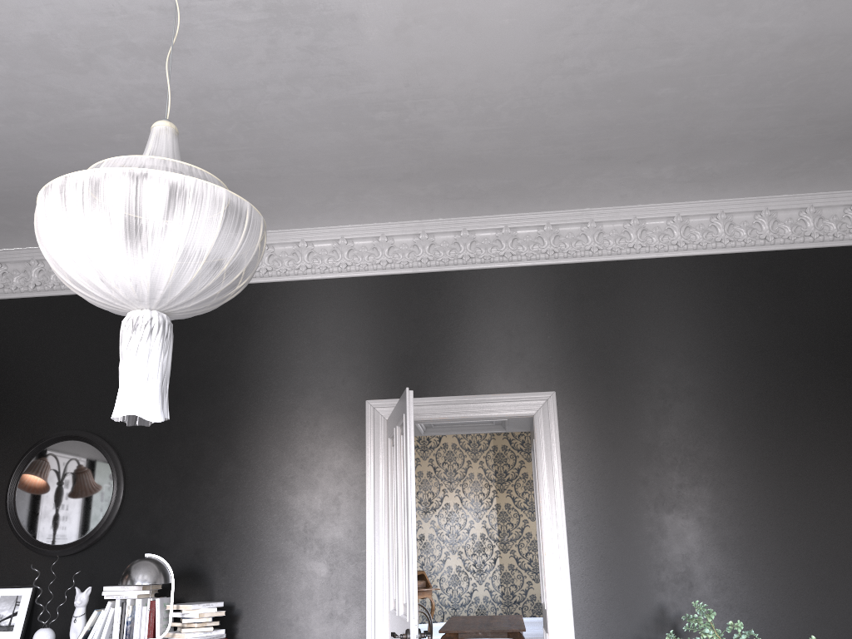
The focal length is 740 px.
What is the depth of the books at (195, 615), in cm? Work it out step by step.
Edges: (173, 616), (225, 615)
Real span ≈ 34.8 cm
Span in pixels = √((225 − 173)² + (616 − 615)²) = 52 px
Depth = focal length × real span / span in pixels = 740 × 34.8 / 52 = 495.2 cm
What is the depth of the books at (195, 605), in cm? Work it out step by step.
Edges: (172, 606), (224, 605)
Real span ≈ 34.3 cm
Span in pixels = √((224 − 172)² + (606 − 605)²) = 52 px
Depth = focal length × real span / span in pixels = 740 × 34.3 / 52 = 488.1 cm
